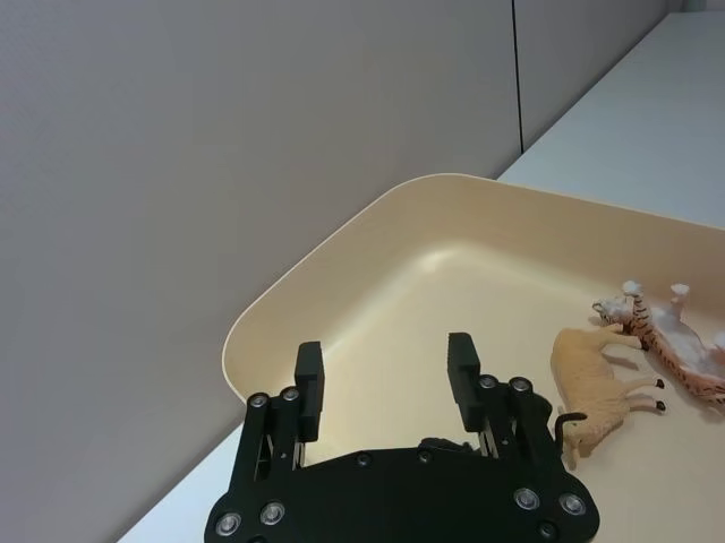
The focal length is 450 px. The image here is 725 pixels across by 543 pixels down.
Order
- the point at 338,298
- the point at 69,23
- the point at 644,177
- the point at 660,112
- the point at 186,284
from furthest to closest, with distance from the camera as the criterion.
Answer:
the point at 660,112
the point at 644,177
the point at 338,298
the point at 186,284
the point at 69,23

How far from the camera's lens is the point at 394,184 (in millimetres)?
381

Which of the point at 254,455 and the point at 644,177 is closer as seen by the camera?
the point at 254,455

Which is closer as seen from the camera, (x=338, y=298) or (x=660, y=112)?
(x=338, y=298)

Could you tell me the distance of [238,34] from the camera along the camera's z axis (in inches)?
9.31

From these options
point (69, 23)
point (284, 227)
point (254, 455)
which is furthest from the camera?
point (284, 227)

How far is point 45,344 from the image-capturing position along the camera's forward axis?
226 mm

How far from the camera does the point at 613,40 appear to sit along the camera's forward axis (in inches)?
23.74

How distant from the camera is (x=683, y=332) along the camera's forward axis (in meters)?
0.28

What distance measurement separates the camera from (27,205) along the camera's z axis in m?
0.20

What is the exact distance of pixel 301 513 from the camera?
0.10 metres

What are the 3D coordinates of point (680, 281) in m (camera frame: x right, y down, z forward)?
(0.216, 0.005, 0.299)

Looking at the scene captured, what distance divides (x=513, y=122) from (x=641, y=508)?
0.39m

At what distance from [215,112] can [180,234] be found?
0.236 ft

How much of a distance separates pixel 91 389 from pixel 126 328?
1.59 inches

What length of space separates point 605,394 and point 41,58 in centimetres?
33.3

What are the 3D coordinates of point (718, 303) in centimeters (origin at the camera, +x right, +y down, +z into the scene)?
(23.2, 2.0, 28.6)

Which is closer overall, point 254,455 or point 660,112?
point 254,455

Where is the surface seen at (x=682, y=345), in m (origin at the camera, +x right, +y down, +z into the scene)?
(0.203, 0.046, 0.279)

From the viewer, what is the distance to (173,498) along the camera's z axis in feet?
1.02

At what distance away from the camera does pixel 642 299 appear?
0.997 ft

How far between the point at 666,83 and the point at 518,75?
0.28m

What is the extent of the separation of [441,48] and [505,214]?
0.475ft
